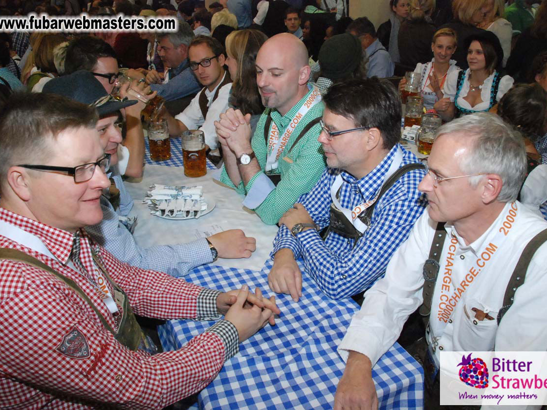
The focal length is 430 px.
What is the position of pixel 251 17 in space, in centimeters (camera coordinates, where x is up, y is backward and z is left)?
(361, -831, 43)

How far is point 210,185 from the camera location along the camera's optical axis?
2538 mm

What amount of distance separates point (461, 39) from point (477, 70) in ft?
3.24

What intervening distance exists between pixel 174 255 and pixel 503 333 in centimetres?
124

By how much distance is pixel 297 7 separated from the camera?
780 centimetres

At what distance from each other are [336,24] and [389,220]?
643 centimetres

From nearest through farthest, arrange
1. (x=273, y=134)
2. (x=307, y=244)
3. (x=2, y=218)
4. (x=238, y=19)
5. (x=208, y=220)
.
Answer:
(x=2, y=218) < (x=307, y=244) < (x=208, y=220) < (x=273, y=134) < (x=238, y=19)

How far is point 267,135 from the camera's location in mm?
2739

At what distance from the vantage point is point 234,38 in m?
3.31

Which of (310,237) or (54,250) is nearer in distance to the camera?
(54,250)

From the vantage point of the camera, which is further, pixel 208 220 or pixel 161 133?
pixel 161 133

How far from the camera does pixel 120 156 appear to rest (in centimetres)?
253

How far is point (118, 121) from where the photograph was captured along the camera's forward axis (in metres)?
2.40

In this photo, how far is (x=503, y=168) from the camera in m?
1.31

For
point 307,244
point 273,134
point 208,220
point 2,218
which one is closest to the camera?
point 2,218

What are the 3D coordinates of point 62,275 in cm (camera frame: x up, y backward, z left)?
(-19, -115, 56)

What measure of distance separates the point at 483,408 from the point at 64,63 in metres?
2.97

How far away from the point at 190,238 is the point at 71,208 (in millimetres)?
850

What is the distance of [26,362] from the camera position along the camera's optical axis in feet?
3.25

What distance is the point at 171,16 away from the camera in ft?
23.5

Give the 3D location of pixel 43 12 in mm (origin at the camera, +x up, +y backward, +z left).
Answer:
(3410, -7661, 4076)

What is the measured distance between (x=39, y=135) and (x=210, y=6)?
815 centimetres

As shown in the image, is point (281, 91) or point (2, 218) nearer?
point (2, 218)
